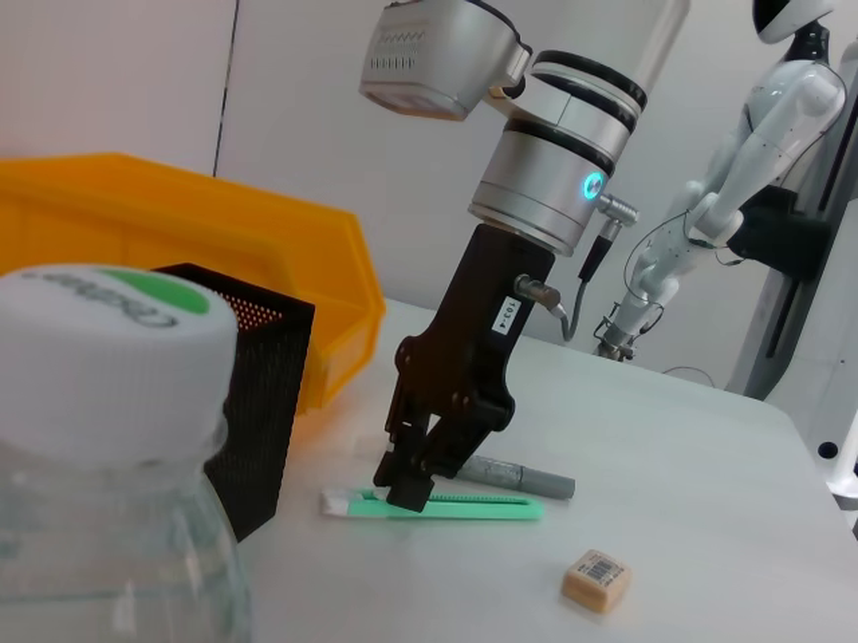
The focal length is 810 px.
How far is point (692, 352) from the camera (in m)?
2.180
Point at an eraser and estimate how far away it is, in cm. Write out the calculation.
Location: (597, 582)
Endpoints: (570, 568), (622, 594)
Apparent size = sqrt((622 - 570)**2 + (594 - 568)**2) = 58 px
Actual size ~ 2.8 cm
Depth = focal length * actual size / apparent size = 810 * 2.8 / 58 = 39.1 cm
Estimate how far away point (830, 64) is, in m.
1.830
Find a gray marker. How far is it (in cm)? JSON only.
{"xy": [511, 476], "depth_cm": 47.4}
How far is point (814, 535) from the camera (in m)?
0.508
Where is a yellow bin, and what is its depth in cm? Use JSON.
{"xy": [99, 208], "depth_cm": 43.9}
